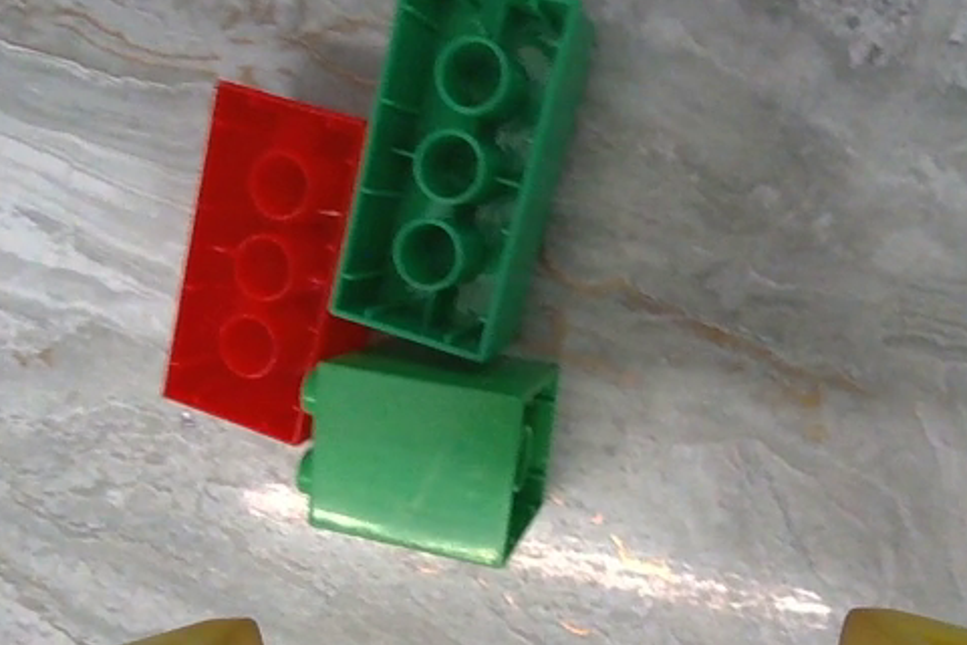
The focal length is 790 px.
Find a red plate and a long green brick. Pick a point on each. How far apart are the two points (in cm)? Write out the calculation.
Red plate: pixel (266, 275), depth ≈ 15.3 cm
Long green brick: pixel (452, 164), depth ≈ 14.5 cm
Difference in the image plane ≈ 4.2 cm
Depth difference = 15.3 - 14.5 = 0.8 cm
Distance = sqrt(difference in the image plane^2 + depth difference^2) = sqrt(4.2^2 + 0.8^2) = 4.3 cm
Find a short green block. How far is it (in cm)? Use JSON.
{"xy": [426, 460], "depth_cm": 13.8}
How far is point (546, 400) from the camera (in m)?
0.156
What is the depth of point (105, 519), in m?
0.195
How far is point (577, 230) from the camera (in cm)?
15.8
